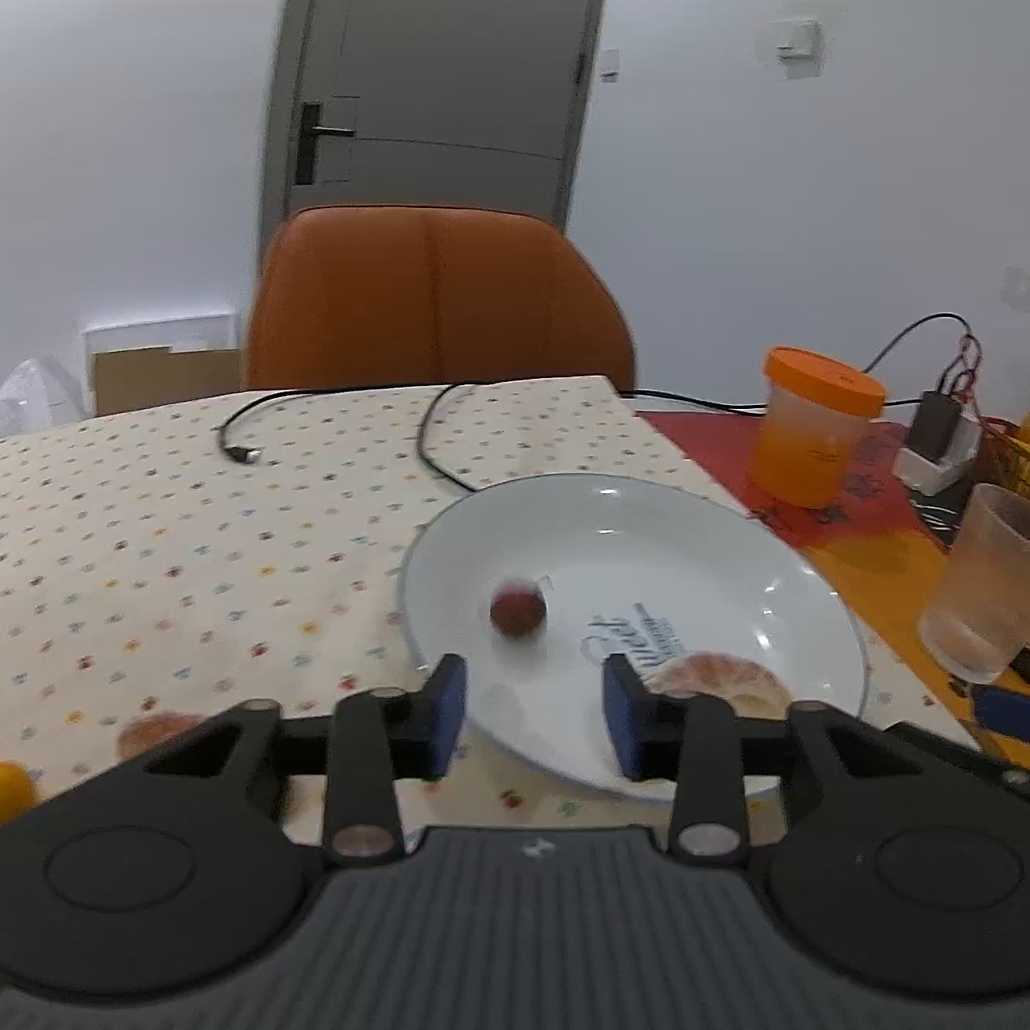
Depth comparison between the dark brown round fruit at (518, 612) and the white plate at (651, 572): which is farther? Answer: The white plate
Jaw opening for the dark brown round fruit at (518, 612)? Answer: ~24 mm
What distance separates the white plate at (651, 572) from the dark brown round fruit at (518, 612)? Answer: ~95 mm
